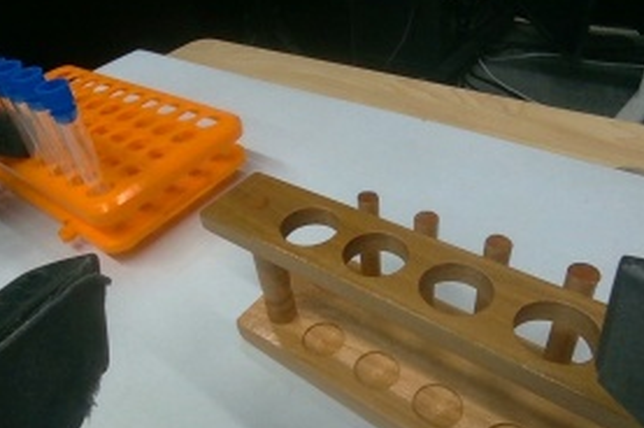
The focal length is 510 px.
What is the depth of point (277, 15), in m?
1.60
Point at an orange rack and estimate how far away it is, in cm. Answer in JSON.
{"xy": [163, 138], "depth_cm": 34.0}
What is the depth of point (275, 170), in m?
0.38
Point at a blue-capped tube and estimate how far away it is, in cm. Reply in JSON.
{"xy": [54, 94], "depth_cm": 25.2}
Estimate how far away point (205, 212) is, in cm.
20.7
